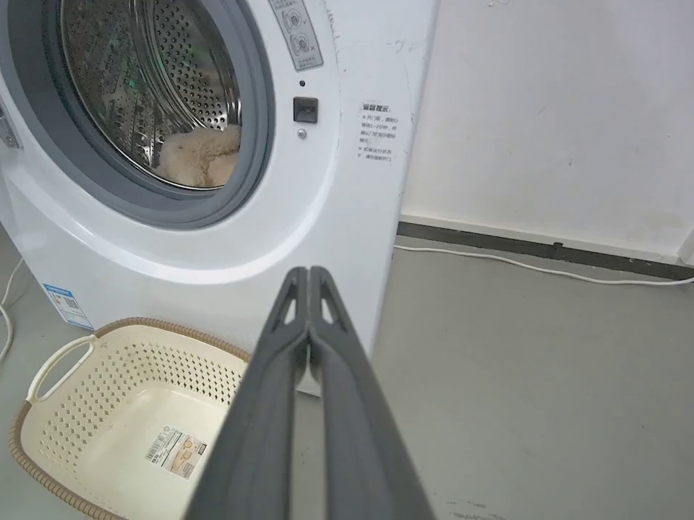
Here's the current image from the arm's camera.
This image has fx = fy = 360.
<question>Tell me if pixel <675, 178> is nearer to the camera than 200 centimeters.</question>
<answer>Yep.</answer>
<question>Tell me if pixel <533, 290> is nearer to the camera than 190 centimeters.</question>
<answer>Yep.</answer>
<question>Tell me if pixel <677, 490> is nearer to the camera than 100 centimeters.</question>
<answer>Yep.</answer>
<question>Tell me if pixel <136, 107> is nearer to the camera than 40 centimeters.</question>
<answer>Nope.</answer>
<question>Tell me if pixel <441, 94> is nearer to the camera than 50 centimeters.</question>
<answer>Nope.</answer>
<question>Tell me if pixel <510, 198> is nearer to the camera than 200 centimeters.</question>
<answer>Yep.</answer>
